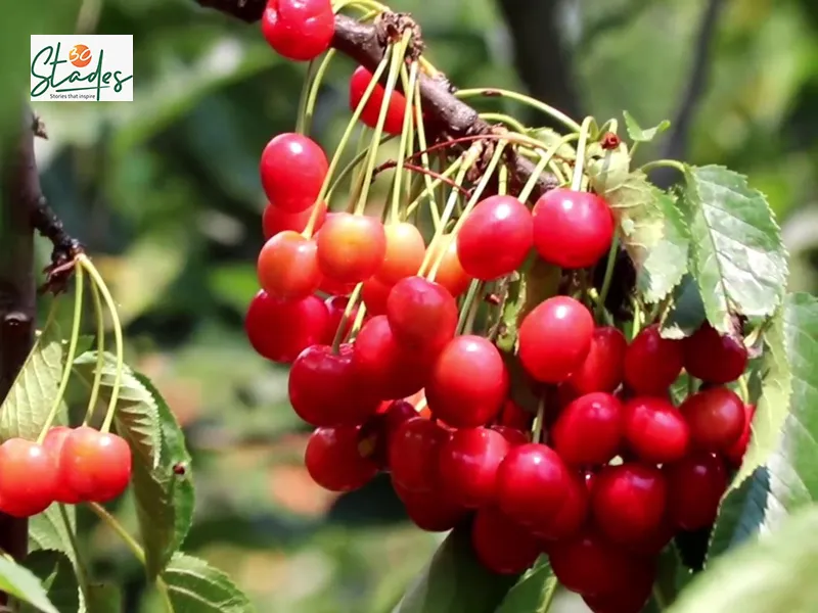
The direct distance between the ripe red cherry at (467, 382) and the green leaf at (151, 461) works out to 10.3 cm.
In the real scene, the cherry stem at (70, 354) and pixel (422, 494) are separated by 9.3 cm, point to point.
The distance between the lens and the cherry stem at (70, 354) is 44.7 cm.
